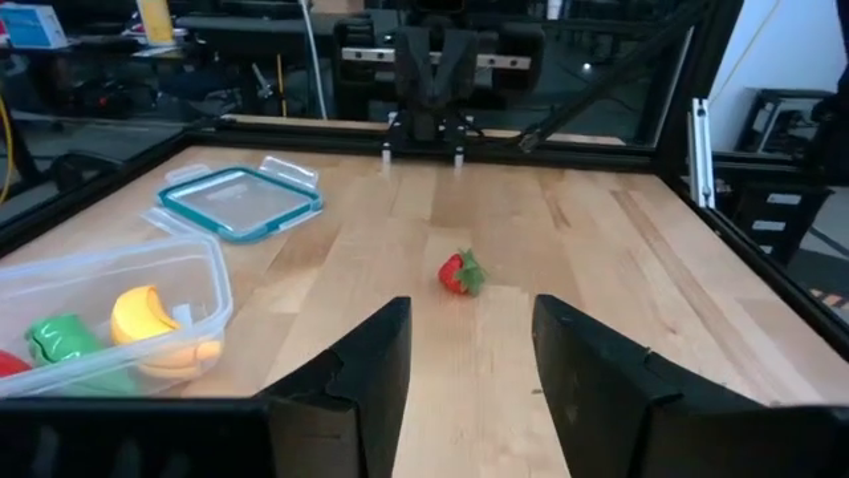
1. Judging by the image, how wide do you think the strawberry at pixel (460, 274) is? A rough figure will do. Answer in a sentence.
To grasp the strawberry at pixel (460, 274), the gripper must open about 0.04 metres.
